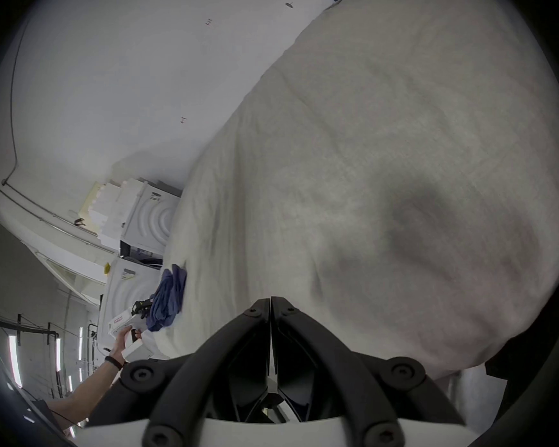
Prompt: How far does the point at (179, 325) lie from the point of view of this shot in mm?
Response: roughly 406 mm

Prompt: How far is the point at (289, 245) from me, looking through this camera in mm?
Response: roughly 197 mm

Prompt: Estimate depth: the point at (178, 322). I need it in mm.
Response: roughly 418 mm

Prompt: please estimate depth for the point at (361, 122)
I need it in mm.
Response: roughly 169 mm

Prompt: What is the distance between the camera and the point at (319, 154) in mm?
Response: roughly 205 mm

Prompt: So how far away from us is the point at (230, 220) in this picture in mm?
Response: roughly 333 mm

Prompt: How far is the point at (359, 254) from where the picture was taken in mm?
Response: roughly 135 mm

